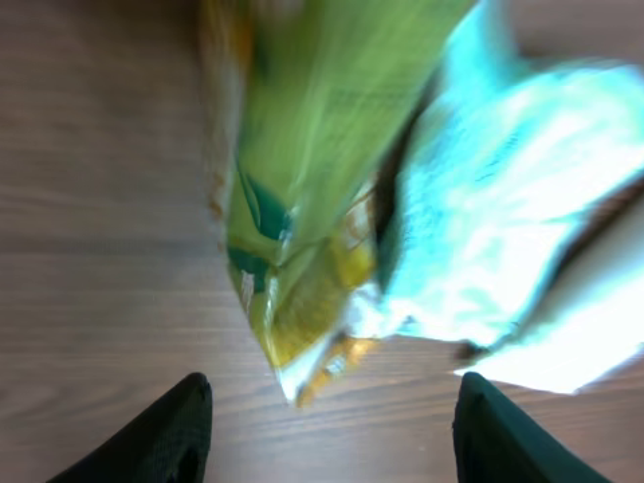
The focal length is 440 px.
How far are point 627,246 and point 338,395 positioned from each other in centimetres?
15.5

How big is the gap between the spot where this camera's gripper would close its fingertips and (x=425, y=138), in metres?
0.070

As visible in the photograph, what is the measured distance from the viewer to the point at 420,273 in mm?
145

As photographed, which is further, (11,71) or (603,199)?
(603,199)

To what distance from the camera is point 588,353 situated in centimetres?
18.9

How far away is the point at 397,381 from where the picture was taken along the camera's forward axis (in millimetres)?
236

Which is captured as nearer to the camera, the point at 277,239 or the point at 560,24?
the point at 277,239

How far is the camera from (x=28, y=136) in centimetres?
13.8

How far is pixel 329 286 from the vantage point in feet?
0.410

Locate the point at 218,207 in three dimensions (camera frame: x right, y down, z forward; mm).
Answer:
(-24, -8, 101)

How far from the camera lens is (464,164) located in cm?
12.0

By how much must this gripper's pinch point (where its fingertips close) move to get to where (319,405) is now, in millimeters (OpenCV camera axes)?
(-1, 58, 148)

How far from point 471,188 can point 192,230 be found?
101 mm

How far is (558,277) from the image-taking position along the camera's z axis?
0.184 metres

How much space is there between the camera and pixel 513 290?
16.7 cm

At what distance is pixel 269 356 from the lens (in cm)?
11.4

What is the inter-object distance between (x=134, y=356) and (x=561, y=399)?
0.244m

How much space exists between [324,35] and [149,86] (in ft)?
0.271

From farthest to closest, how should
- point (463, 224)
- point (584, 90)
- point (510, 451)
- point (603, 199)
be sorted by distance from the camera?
1. point (603, 199)
2. point (463, 224)
3. point (584, 90)
4. point (510, 451)

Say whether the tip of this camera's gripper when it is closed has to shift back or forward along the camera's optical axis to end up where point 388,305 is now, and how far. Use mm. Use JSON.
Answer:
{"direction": "forward", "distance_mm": 56}

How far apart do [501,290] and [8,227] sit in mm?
184

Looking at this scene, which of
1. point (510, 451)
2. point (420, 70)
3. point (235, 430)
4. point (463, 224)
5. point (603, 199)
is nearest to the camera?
point (510, 451)

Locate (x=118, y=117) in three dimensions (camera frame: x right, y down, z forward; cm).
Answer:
(-6.4, -3.9, 13.7)

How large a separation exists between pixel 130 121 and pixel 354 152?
0.084 meters

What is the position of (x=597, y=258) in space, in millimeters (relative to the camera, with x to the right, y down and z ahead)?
(112, 7, 174)

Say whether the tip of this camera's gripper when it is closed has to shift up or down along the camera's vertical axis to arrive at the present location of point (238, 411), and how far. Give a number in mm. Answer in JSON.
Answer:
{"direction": "down", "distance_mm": 60}

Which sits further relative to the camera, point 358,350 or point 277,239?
point 358,350
